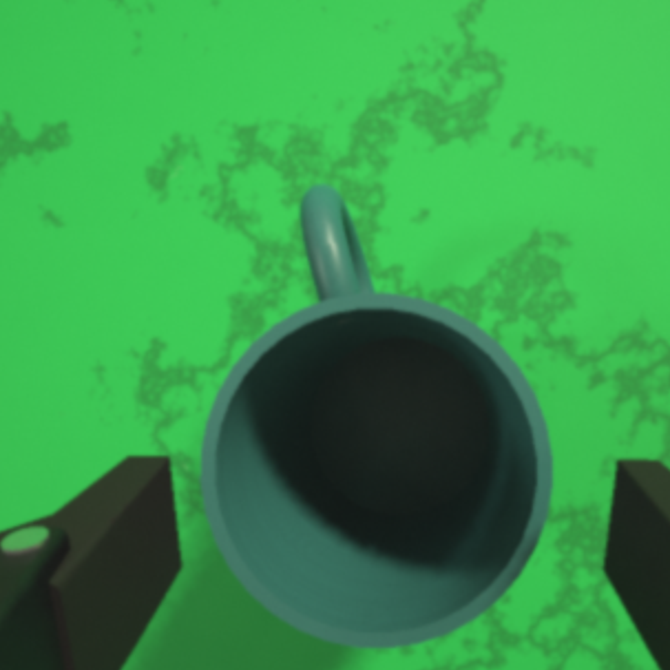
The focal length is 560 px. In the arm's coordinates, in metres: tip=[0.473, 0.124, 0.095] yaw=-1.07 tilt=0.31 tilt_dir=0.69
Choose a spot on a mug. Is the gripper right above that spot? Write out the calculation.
Mug: pixel (374, 458)
Where the gripper would land: (412, 440)
Error right in the picture ~ -0.014 m
Error up in the picture ~ -0.007 m
Picture right, in the arm's axes = (cos(yaw), sin(yaw)) = (cos(-1.07), sin(-1.07)) = (0.480, -0.877)
Picture up, in the arm's axes = (-sin(yaw), cos(yaw)) = (0.877, 0.480)
Move = error right * picture right + error up * picture up = -0.014 * (0.480, -0.877) + (-0.007) * (0.877, 0.480) = (-0.013, 0.009) m
Goal = tip + move = (0.473, 0.124) + (-0.013, 0.009) = (0.460, 0.133) m
Length of the move = sqrt((-0.013)**2 + 0.009**2) = 0.016 m
Lined up (within 0.02 m)? 0.016 < 0.02, so yes
